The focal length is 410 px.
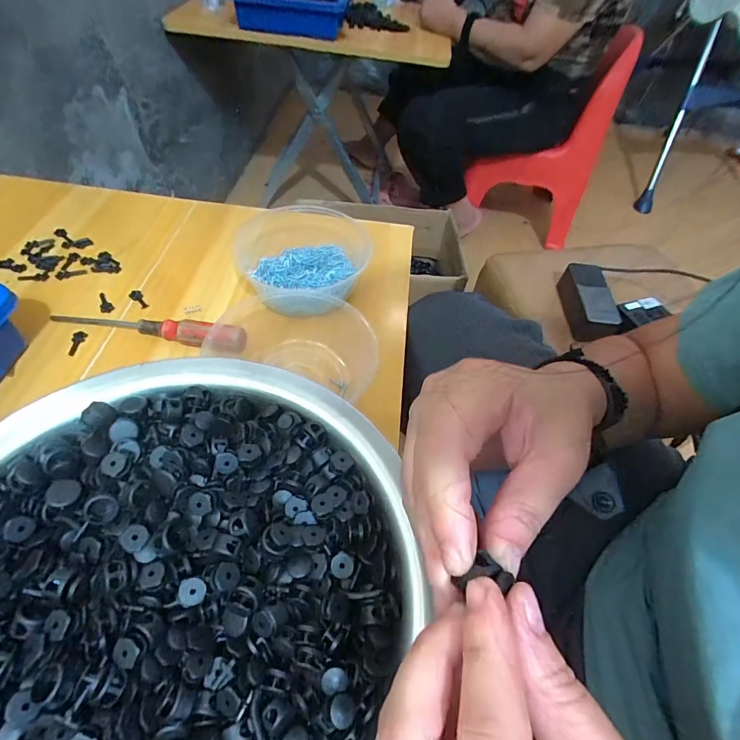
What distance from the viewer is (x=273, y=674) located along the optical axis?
7.98 inches

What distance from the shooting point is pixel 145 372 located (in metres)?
0.28

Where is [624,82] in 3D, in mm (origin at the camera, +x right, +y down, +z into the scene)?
(758, -857, 1228)

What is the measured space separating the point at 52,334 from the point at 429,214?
0.93 meters

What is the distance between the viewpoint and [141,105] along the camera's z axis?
3.122 ft

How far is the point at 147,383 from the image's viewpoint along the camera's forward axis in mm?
283

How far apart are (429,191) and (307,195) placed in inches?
21.11

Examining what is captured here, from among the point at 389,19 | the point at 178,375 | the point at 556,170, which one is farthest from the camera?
the point at 556,170

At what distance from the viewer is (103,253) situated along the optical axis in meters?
0.48

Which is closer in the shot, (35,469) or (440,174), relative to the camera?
(35,469)

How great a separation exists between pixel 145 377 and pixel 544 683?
0.28m

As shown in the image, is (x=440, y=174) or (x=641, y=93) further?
(x=641, y=93)

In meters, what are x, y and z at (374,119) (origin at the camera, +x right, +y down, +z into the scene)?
(0.014, -0.840, 1.381)

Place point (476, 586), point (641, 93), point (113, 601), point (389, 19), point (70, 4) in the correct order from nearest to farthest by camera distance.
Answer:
point (476, 586)
point (113, 601)
point (70, 4)
point (389, 19)
point (641, 93)

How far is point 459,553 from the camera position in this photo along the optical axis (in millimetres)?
137

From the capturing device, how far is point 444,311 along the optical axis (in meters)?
0.48

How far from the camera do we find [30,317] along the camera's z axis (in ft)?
1.38

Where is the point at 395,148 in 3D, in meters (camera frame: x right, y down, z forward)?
(0.091, -0.783, 1.458)

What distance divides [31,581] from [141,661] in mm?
73

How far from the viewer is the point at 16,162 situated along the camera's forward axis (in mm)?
632

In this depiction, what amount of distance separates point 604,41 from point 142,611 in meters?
1.42

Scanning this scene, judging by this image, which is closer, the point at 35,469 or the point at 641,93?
the point at 35,469

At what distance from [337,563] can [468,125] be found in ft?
4.23
